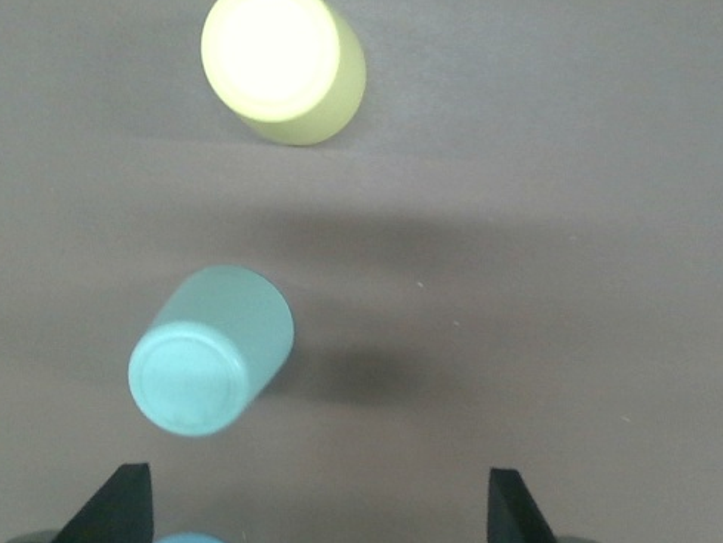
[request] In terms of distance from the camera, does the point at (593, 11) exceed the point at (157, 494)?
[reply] No
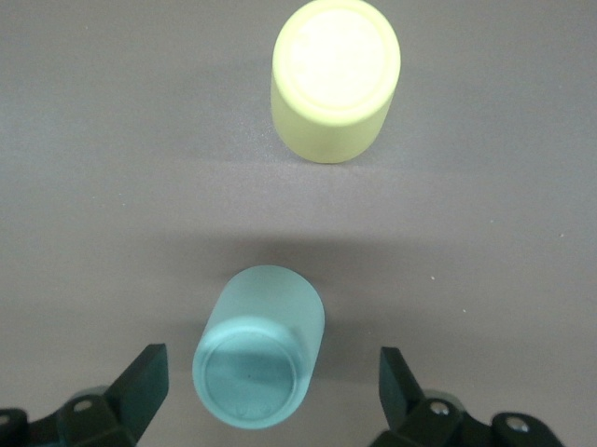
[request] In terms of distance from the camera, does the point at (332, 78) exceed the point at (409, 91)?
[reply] No
